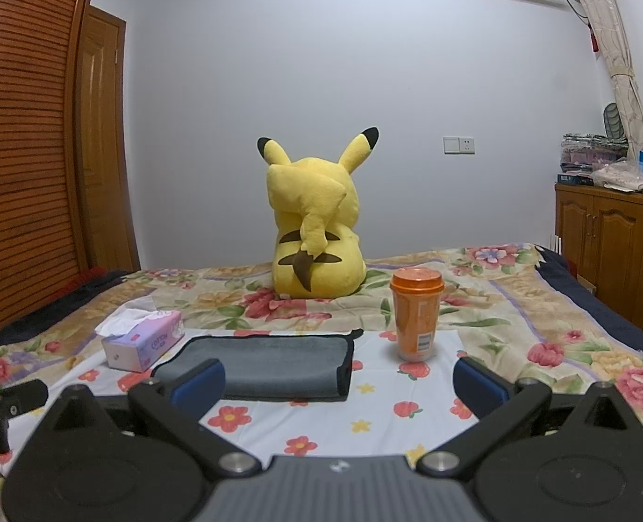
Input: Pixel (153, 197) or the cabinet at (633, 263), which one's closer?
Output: cabinet at (633, 263)
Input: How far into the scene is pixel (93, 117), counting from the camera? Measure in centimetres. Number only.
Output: 156.9
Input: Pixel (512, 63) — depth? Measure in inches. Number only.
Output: 59.2
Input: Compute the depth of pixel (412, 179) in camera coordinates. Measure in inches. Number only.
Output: 69.5
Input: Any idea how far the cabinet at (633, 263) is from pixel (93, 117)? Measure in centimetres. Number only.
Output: 278.7
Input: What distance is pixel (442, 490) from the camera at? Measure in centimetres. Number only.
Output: 4.5
